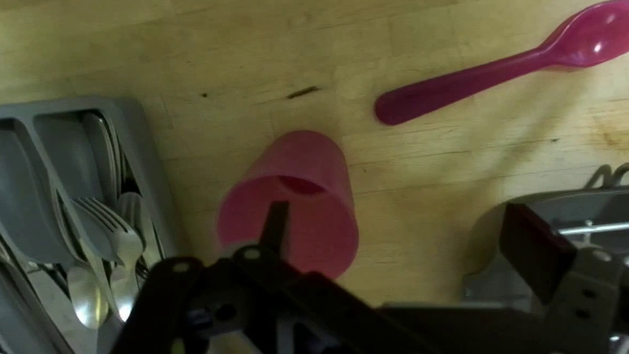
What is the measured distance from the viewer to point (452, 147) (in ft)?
0.865

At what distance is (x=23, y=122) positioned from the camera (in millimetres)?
240

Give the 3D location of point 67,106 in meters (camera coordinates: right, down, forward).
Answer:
(-0.145, -0.041, 0.234)

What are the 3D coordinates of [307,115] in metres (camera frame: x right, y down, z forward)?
(-0.005, -0.041, 0.265)

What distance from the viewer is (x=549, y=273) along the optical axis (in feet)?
0.417

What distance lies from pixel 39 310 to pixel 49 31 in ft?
0.829

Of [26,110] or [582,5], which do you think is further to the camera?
[26,110]

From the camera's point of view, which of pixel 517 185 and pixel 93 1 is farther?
pixel 517 185

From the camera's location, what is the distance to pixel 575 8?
0.712ft

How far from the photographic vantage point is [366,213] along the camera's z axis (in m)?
0.297

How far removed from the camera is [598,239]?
0.738 ft

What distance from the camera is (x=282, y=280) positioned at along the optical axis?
0.099m

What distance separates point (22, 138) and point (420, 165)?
0.288 m

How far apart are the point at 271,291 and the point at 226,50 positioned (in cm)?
19.3

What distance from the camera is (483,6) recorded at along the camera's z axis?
0.728ft

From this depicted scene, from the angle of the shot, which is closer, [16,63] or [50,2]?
[50,2]

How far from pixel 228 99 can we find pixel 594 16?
0.727 ft

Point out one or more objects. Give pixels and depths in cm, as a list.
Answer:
- grey cutlery tray [144,151]: 26.2 cm
- pink plastic spoon [510,68]: 23.3 cm
